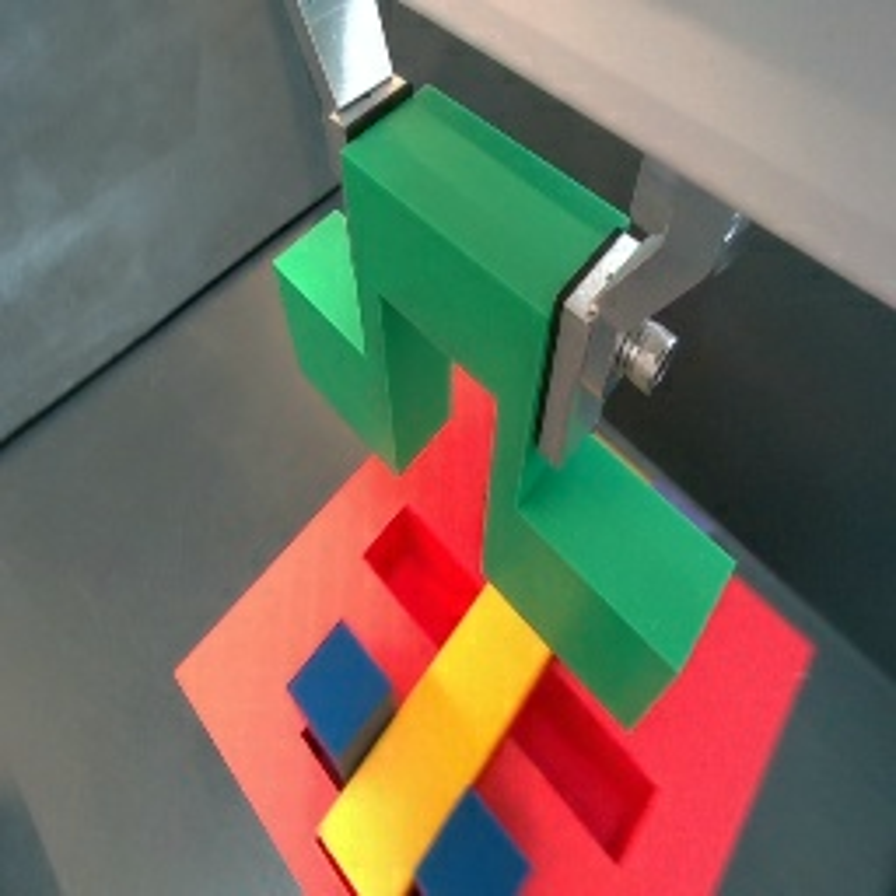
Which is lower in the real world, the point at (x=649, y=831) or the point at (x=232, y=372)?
The point at (x=232, y=372)
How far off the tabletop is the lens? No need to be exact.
32 cm
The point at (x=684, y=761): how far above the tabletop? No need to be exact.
5 cm
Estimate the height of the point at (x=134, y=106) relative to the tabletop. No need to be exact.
9 cm
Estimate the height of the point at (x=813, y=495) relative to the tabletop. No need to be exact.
6 cm
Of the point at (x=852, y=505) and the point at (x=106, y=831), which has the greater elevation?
The point at (x=852, y=505)
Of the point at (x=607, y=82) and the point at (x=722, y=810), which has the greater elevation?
The point at (x=607, y=82)
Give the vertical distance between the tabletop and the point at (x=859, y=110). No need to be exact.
29 cm
